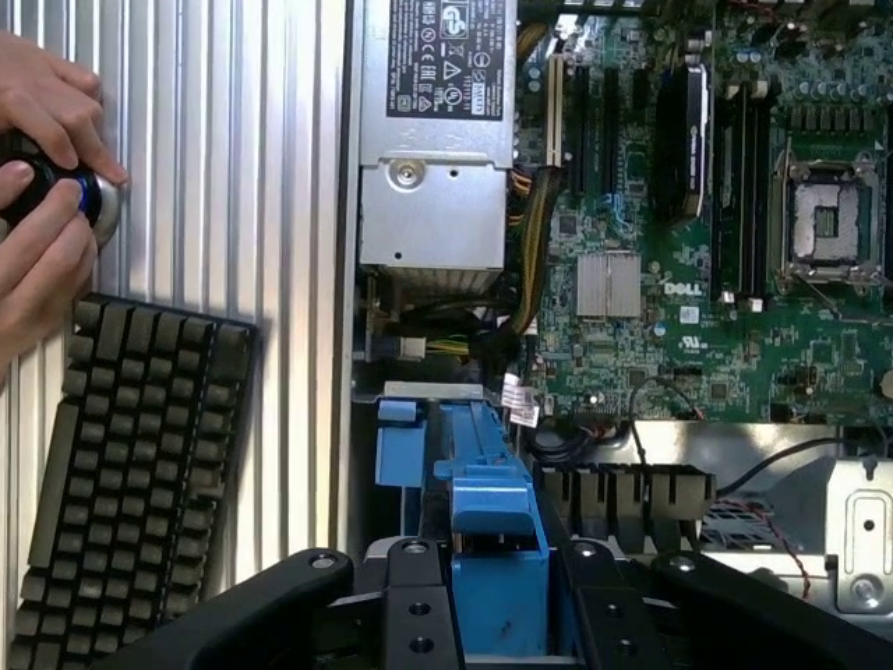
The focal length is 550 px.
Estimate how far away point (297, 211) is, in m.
0.41
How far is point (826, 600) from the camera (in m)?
0.31
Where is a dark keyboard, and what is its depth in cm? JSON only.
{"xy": [149, 411], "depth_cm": 37.4}
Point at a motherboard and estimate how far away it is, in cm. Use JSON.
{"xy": [720, 258], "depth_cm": 37.6}
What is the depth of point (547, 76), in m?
0.38
